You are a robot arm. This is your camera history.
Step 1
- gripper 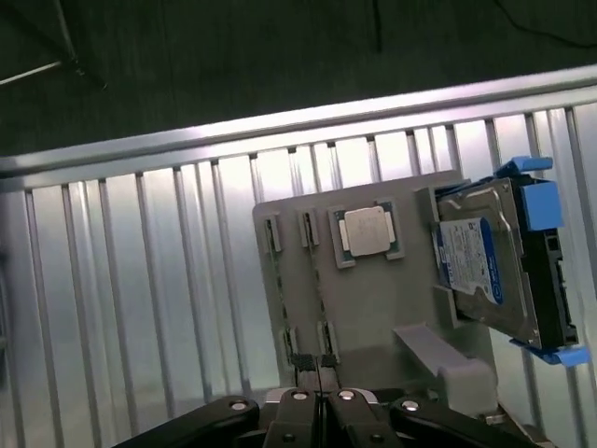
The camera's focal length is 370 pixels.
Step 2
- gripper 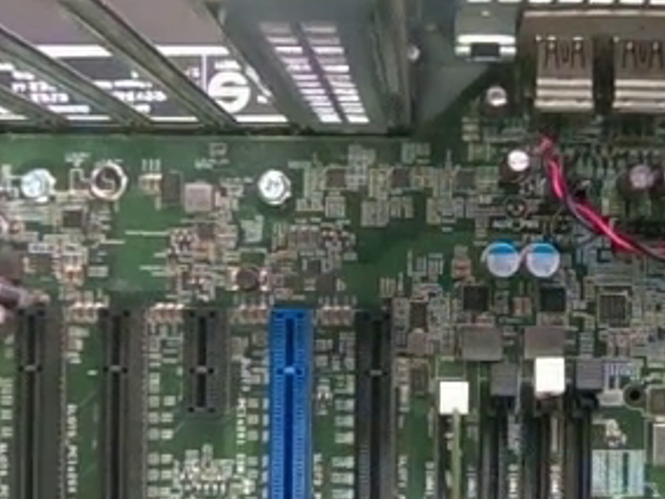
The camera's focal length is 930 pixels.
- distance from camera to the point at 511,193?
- 8.8 in
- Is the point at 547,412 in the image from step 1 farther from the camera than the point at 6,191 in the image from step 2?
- yes
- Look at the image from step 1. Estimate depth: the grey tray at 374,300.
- 13.9 in
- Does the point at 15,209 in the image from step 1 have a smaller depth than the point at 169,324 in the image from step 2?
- no
